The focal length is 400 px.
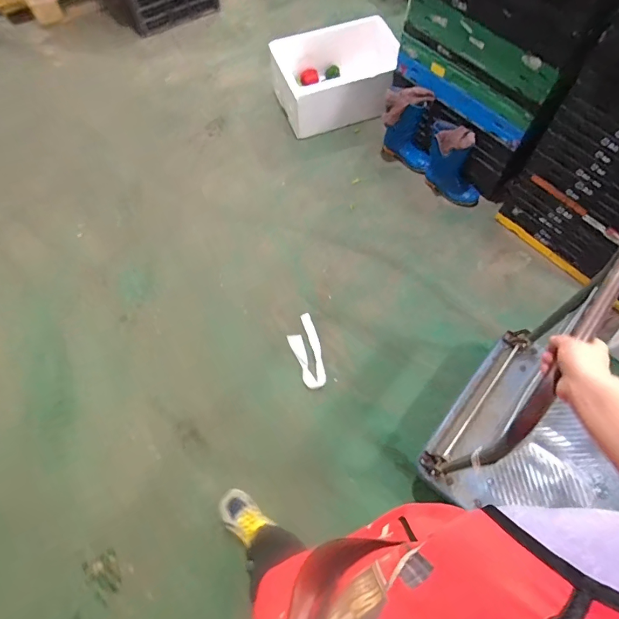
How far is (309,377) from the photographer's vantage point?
135.2 cm

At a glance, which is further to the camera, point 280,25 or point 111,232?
point 280,25

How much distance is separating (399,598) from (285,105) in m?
1.779

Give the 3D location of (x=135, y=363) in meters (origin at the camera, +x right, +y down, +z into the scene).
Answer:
(-0.598, 0.186, 1.387)

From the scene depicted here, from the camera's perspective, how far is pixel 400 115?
58.52 inches

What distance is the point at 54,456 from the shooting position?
1.223m

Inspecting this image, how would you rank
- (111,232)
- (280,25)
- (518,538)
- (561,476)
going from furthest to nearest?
(280,25) → (111,232) → (561,476) → (518,538)

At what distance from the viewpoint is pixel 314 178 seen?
163.6cm

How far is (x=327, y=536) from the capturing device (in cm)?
119.9

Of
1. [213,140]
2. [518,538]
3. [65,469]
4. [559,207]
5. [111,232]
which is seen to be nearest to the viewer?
[518,538]

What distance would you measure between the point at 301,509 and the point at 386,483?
271 millimetres

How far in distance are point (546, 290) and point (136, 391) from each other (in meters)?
1.481

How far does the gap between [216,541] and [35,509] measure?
0.535 m

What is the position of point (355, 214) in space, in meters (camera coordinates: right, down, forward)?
(0.184, -0.377, 1.606)

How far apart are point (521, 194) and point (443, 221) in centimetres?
28.1

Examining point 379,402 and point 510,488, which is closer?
point 510,488

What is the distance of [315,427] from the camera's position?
1.315m

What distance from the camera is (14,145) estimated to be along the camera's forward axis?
5.474ft

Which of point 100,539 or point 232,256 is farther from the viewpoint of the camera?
point 232,256

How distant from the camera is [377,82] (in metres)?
1.501

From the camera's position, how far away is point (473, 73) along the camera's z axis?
4.264 ft

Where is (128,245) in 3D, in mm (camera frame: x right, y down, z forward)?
(-697, -248, 1549)

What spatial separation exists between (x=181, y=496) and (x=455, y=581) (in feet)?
3.761
